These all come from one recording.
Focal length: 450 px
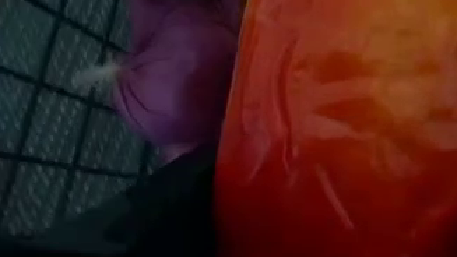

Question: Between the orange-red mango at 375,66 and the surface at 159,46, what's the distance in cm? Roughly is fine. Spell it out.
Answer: ten centimetres

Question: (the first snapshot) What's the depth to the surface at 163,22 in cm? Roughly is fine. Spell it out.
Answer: sixteen centimetres

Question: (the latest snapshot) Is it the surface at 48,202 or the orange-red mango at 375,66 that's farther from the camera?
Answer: the surface at 48,202

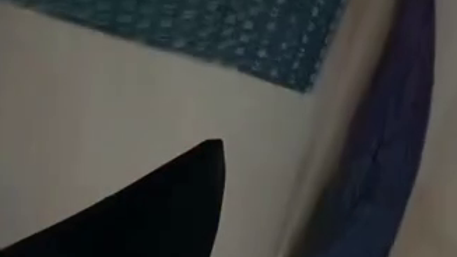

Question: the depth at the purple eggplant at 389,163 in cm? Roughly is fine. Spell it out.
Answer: seventeen centimetres

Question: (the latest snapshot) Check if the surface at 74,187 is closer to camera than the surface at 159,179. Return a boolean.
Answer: false

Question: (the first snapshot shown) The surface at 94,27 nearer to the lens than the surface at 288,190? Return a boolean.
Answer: false

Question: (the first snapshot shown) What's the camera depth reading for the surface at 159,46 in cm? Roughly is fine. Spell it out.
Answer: sixteen centimetres

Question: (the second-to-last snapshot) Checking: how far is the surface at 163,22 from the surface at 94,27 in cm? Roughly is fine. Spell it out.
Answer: ten centimetres

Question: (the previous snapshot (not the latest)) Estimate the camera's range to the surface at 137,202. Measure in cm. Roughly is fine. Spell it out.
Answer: eight centimetres

